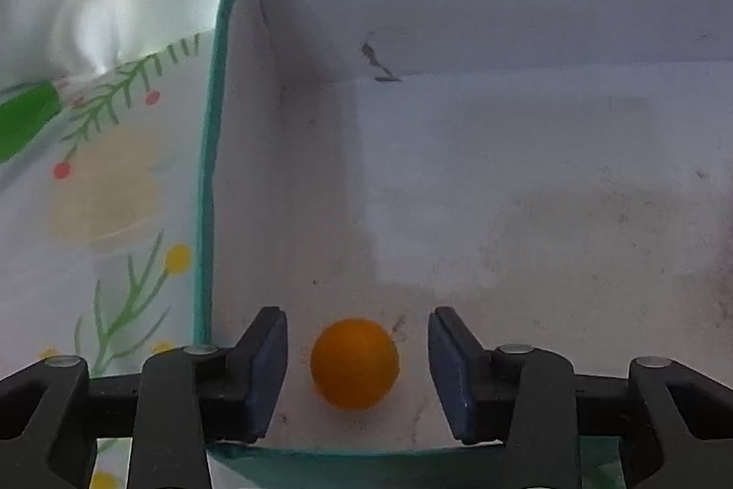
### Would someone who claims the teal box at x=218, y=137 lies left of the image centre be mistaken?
no

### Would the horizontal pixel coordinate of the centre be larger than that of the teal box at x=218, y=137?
yes

